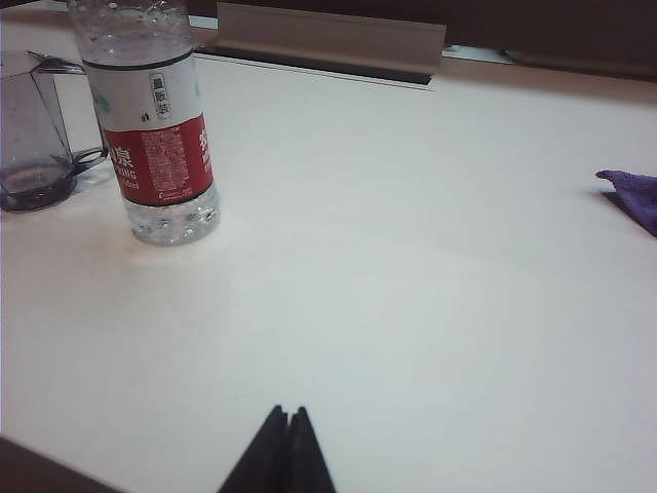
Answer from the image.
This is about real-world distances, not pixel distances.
Between the spot at pixel (112,103) and the spot at pixel (583,17), the distance is 0.617m.
Seen from the camera, the spot at pixel (103,97) lies at a depth of 0.270m.
The depth of the spot at pixel (398,19) minus the depth of the spot at pixel (565,220) comes out to 0.325m.
Along the camera's viewing axis, the spot at pixel (112,103) is 0.270m out.
The direct distance between the spot at pixel (565,220) and the spot at pixel (142,380) works out to 0.320m.
